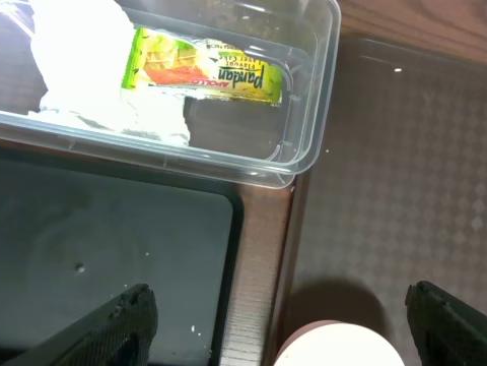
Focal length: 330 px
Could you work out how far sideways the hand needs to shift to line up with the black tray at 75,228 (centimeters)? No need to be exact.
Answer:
left by 18 centimeters
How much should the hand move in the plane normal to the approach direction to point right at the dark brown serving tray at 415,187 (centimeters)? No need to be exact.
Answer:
right by 14 centimeters / down by 8 centimeters
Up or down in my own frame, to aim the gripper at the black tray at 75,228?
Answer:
down
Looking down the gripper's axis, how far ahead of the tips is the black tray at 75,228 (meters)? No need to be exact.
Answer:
0.17 meters
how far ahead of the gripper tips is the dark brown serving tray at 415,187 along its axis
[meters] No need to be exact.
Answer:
0.23 meters
